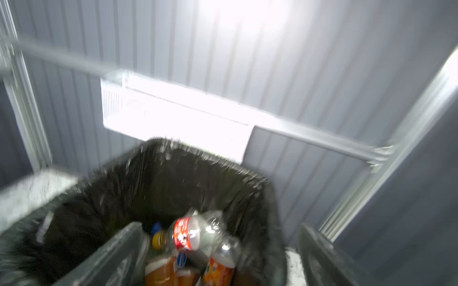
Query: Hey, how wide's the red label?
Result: Side to side, the width of the red label is about 0.056 meters.
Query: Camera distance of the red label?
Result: The camera sees the red label at a depth of 0.319 meters.
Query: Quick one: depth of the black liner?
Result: The depth of the black liner is 0.424 meters.
